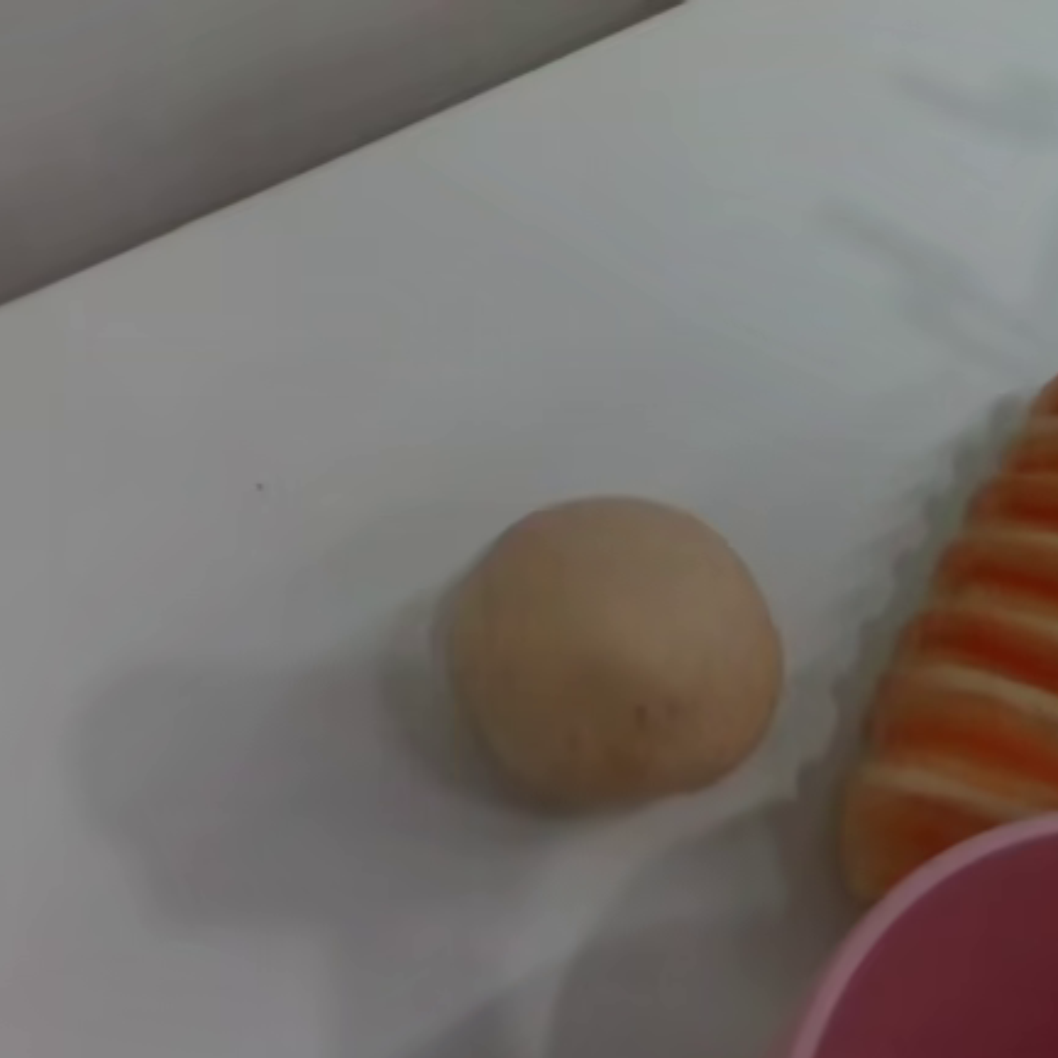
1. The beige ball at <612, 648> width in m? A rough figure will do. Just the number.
0.06
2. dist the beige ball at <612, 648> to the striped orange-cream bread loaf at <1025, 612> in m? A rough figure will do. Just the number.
0.08
